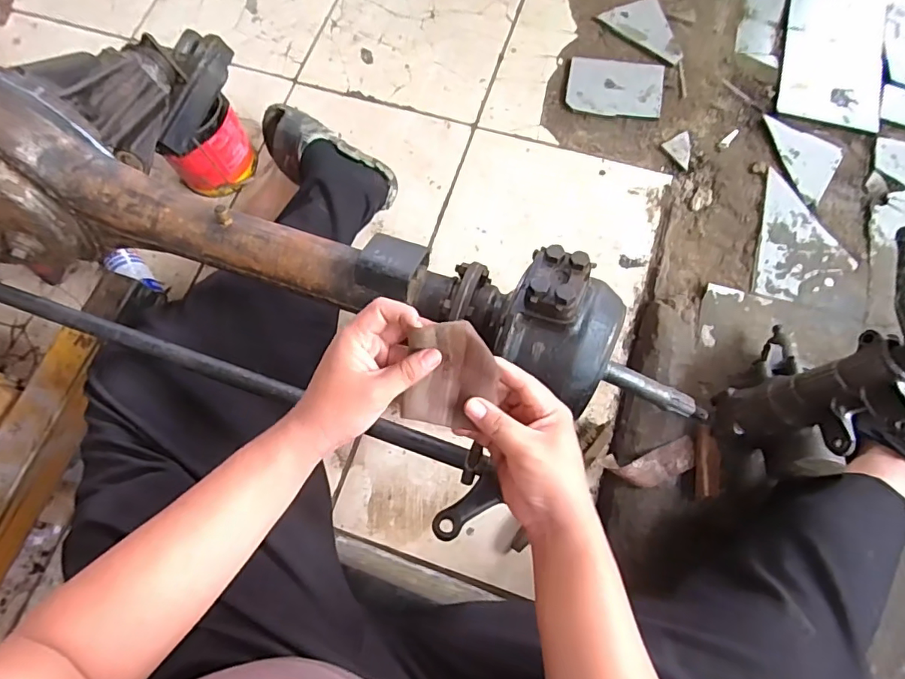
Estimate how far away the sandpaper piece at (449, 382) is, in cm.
43.4
